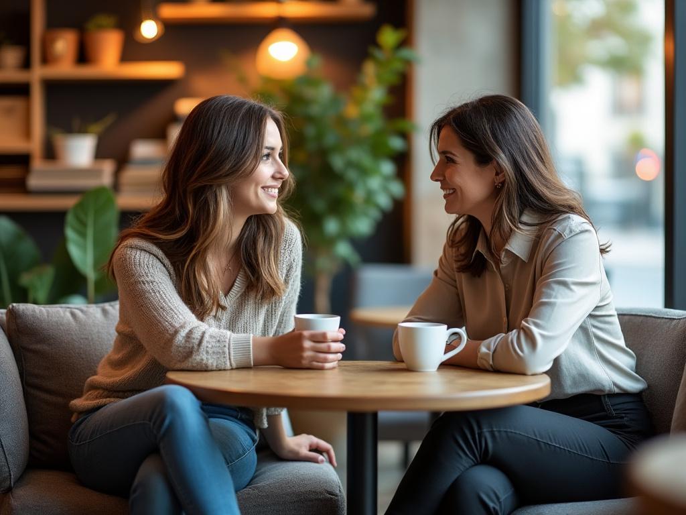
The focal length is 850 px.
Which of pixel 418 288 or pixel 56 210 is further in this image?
pixel 56 210

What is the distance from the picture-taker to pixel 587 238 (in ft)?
5.88

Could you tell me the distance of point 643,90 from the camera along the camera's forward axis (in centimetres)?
311

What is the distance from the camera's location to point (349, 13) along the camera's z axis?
14.6 feet

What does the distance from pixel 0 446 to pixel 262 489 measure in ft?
1.93

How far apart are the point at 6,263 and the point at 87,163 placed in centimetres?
110

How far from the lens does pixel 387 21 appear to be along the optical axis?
4.69 metres

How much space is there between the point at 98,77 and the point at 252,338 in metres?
3.10

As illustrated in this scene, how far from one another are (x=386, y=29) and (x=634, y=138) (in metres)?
1.51

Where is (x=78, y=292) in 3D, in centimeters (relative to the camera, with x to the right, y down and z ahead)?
(-116, 15, 373)

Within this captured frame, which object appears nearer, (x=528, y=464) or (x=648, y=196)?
(x=528, y=464)

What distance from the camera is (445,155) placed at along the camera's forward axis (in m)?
1.97

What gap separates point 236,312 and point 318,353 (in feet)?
1.06

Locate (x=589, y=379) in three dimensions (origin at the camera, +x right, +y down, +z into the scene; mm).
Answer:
(518, 257, 1799)

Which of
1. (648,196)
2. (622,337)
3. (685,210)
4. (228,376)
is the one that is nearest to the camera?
(228,376)

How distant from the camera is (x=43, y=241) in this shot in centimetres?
469

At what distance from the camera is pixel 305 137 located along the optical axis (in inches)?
167

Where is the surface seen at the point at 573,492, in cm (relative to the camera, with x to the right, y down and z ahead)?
(46, 47, 170)

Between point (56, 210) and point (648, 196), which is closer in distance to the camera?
point (648, 196)

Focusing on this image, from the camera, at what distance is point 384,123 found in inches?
178

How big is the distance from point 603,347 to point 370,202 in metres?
2.57

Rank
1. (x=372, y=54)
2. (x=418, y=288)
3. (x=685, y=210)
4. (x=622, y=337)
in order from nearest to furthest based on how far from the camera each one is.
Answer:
(x=622, y=337)
(x=685, y=210)
(x=418, y=288)
(x=372, y=54)

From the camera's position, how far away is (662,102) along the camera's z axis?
2.91 metres
